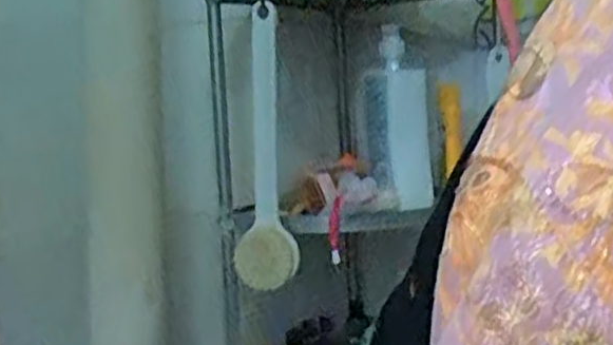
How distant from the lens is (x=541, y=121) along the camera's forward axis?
236mm

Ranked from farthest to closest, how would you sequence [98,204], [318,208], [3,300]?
[98,204]
[3,300]
[318,208]

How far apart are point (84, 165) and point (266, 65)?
14.81 inches

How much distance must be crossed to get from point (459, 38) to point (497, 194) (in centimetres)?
94.1

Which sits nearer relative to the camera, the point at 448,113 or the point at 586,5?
the point at 586,5

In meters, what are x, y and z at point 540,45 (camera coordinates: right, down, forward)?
(0.074, -0.040, 0.252)

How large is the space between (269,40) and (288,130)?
5.75 inches

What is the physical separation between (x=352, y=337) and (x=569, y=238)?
1.06 metres

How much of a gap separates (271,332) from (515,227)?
0.97 m

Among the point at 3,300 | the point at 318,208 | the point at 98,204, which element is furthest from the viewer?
the point at 98,204

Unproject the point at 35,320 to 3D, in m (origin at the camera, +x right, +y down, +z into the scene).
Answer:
(-0.399, 0.217, 1.202)

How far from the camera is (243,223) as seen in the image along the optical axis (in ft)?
3.42

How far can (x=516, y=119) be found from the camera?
0.25 m

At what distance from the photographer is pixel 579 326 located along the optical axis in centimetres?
20.3

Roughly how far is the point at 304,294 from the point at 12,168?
443mm

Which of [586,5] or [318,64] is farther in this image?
[318,64]

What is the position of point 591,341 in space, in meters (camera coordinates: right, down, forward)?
(0.072, 0.042, 0.200)

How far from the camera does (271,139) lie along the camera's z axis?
1.04m

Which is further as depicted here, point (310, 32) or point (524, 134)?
point (310, 32)

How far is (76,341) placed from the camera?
125.3 cm

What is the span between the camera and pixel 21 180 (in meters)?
1.13

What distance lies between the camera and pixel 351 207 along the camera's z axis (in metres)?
0.99

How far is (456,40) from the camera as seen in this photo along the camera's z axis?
1138 mm
